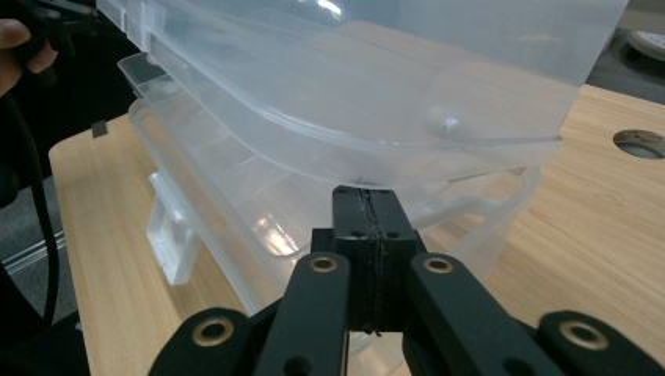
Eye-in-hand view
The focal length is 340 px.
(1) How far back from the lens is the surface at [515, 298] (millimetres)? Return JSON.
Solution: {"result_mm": 248}
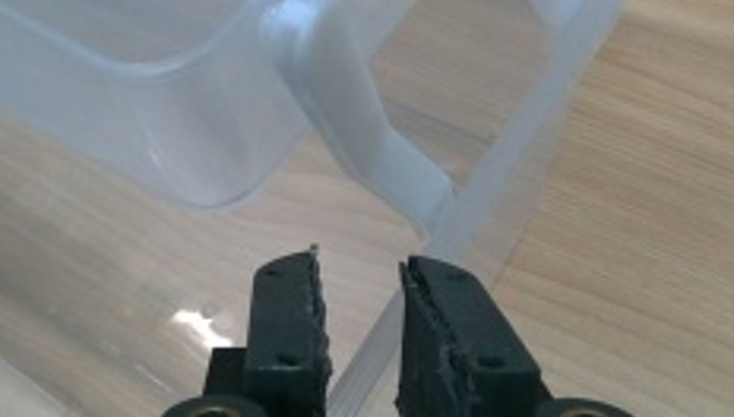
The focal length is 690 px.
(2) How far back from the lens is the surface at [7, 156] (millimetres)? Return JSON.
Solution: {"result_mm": 269}
